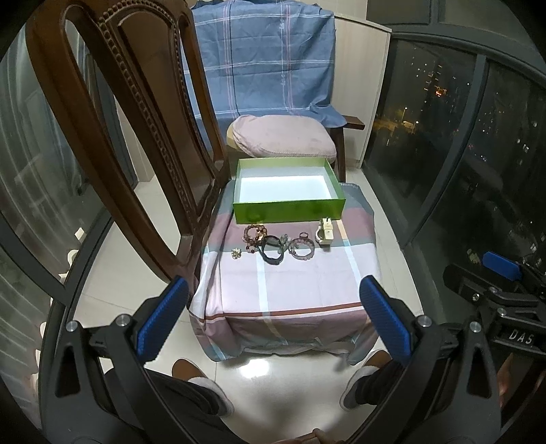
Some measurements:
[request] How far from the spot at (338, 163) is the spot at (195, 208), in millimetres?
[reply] 1031 millimetres
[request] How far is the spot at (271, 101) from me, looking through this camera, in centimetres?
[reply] 111.0 centimetres
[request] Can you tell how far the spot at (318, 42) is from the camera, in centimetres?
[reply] 86.7 centimetres
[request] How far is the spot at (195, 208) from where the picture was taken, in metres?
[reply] 0.398 metres
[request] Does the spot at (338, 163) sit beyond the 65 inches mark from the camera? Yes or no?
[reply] no
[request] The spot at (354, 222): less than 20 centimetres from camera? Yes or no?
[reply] no
